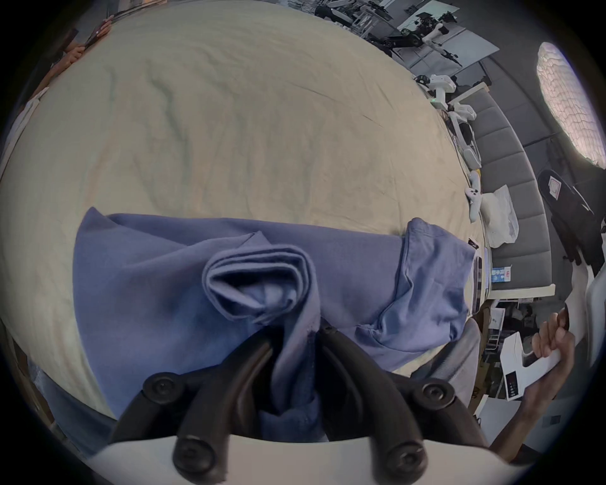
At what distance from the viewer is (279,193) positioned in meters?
0.13

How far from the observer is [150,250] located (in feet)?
0.31

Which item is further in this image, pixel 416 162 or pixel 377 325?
pixel 416 162

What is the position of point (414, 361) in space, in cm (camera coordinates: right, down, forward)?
(15.1, 16.0, 17.7)

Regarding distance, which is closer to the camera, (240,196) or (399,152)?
(240,196)

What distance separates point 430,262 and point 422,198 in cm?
11.0

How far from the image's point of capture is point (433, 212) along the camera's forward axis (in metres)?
0.24

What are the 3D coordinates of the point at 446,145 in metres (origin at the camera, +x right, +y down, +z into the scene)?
(0.463, -0.317, 0.397)

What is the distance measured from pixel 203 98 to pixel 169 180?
0.286ft

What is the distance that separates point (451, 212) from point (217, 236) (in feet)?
1.36

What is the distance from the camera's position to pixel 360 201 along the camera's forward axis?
16.5 cm

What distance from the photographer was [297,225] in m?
0.14

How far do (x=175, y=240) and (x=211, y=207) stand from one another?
0.114 feet

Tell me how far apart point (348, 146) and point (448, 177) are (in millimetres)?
338

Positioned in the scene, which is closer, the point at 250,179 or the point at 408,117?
the point at 250,179

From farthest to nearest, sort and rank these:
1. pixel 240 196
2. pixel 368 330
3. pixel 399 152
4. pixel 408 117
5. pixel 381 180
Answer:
1. pixel 408 117
2. pixel 399 152
3. pixel 381 180
4. pixel 368 330
5. pixel 240 196

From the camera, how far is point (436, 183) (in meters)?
0.27

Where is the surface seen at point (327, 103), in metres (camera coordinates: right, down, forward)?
(0.029, -0.168, 0.172)

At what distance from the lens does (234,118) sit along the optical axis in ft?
0.40

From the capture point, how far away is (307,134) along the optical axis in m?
0.15

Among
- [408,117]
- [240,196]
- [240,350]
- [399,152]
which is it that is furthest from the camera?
[408,117]

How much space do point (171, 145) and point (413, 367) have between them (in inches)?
14.27

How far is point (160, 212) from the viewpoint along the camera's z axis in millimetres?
97
